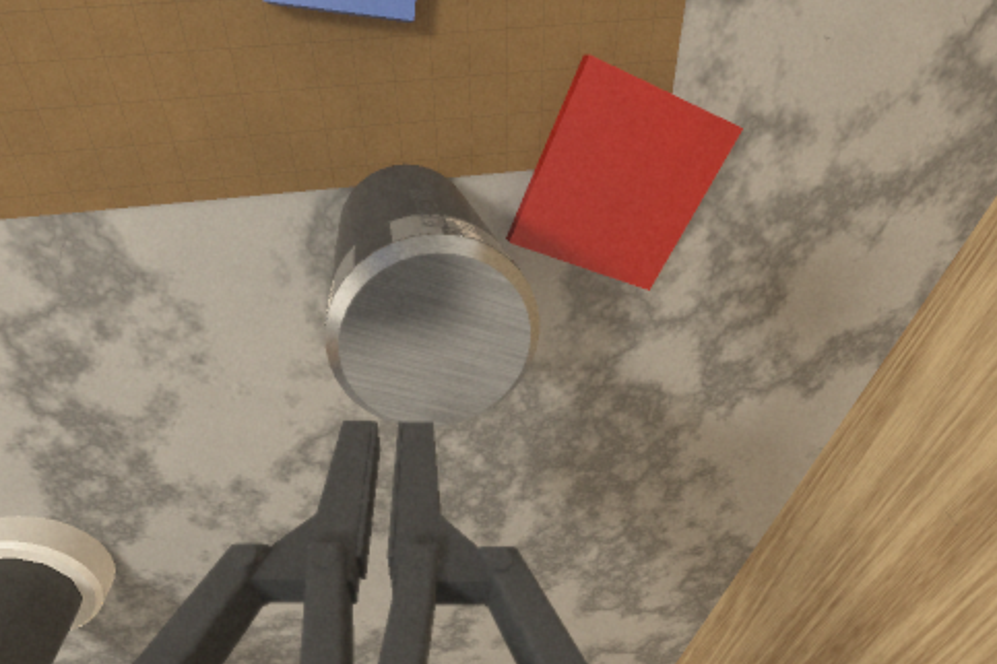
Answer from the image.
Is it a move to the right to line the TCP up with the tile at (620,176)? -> Yes.
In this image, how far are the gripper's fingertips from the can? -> About 42mm straight-line.
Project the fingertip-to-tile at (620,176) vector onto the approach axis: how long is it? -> Around 167mm to go.
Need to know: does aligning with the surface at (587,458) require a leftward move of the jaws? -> No.
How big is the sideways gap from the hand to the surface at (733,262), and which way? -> 178mm right, approximately.
